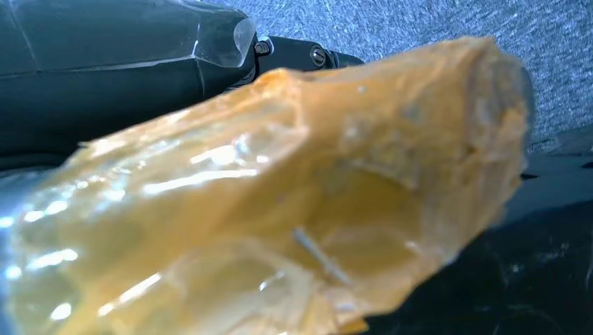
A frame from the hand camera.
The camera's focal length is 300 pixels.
Does the spot at column 569, row 276 sit beyond the 3 cm mark from the camera?
=> Yes.
For this image, determine the depth of the spot at column 545, row 291. No need to be exact.
=> 6 cm.
Pick the nearer of the spot at column 575, row 251 and the spot at column 509, row 26.
=> The spot at column 575, row 251.
From the camera, how far is the spot at column 573, row 229? No need to be exact.
=> 7 cm.
Estimate, in the real 3D scene, the distance from the spot at column 575, row 251 to the spot at column 509, row 26. No need to be exact.
=> 64 cm.
How much distance separates the camera from the spot at column 531, row 269? No need to be exact.
=> 6 cm.
How far are the spot at column 502, row 287 and the spot at column 545, row 291 from each other? No need to be exact.
=> 1 cm.
